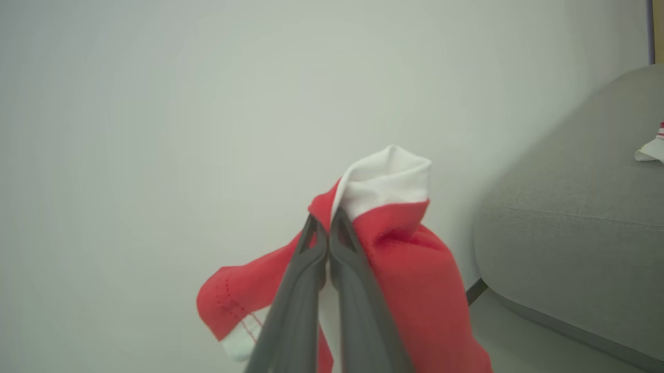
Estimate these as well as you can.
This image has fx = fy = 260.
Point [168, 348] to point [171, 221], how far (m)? 0.203m.
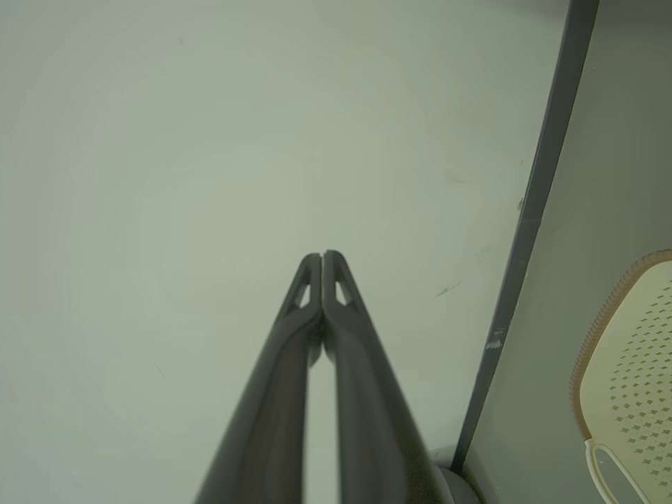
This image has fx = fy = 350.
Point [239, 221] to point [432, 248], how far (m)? 0.393m.
